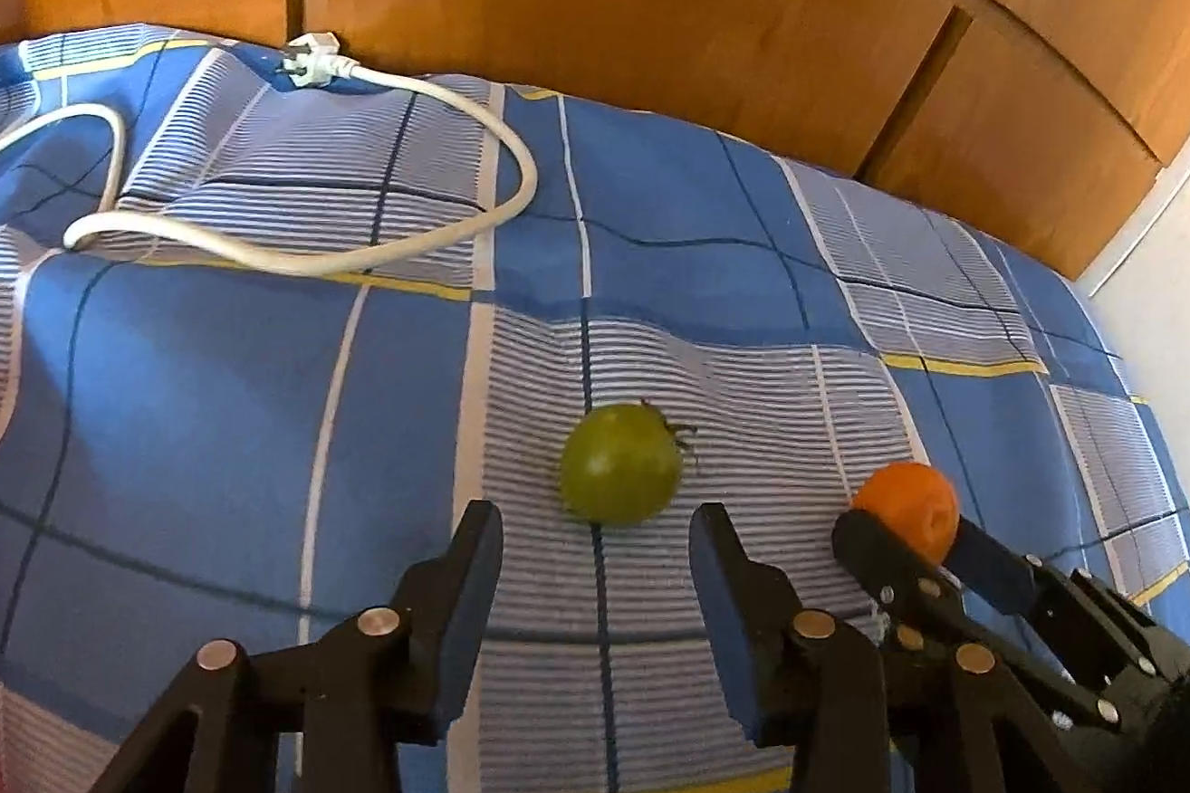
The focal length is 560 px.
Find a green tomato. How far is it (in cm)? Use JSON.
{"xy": [620, 472], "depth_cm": 13.8}
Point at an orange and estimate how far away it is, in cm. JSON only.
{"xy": [912, 496], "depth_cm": 15.0}
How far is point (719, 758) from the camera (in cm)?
11.8
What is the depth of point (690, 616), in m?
0.142
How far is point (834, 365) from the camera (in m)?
0.208
